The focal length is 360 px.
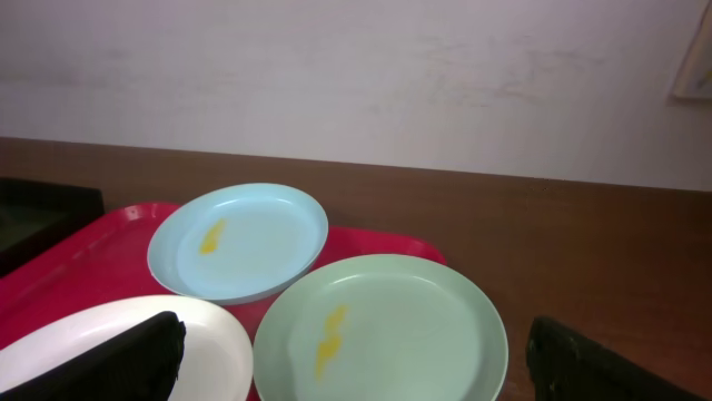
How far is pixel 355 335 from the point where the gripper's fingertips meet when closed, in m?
0.215

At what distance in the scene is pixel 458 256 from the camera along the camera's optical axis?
0.409 metres

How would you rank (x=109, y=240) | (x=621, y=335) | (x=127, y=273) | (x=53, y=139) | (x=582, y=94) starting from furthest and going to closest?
(x=53, y=139) → (x=582, y=94) → (x=109, y=240) → (x=127, y=273) → (x=621, y=335)

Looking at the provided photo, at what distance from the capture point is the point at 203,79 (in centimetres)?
62.3

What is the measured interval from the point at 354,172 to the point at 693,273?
447 mm

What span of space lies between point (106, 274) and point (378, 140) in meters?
0.429

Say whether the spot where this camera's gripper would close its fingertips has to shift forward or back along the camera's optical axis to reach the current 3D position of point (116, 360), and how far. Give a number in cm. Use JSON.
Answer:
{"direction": "back", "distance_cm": 2.5}

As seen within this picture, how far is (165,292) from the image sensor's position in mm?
350

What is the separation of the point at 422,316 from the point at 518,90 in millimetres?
405

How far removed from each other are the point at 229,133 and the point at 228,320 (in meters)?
0.447

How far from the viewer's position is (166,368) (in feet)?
0.288

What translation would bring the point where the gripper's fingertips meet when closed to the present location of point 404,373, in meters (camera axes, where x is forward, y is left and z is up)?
(0.168, -0.038, -0.093)

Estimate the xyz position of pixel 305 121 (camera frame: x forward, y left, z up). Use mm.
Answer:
(627, 82, 134)

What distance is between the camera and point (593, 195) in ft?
1.779

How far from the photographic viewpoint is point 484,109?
56.6cm

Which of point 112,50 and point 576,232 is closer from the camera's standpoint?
point 576,232

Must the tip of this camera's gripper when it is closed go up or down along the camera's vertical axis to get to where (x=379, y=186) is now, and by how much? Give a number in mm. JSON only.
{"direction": "up", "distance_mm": 54}

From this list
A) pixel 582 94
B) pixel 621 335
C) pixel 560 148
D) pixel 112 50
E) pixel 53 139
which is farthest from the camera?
pixel 53 139

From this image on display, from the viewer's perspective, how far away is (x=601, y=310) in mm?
338

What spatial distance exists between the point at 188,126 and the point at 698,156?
0.841m

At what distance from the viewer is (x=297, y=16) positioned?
0.550 m

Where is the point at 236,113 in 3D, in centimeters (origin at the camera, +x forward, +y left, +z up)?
(64.1, 20.7, 15.3)

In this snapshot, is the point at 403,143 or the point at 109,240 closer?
the point at 109,240

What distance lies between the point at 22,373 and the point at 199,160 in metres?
0.438

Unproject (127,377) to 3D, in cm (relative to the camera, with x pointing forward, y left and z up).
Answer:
(7.3, 4.6, -3.7)

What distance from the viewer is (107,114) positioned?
0.687 m

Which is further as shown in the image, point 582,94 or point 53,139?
point 53,139
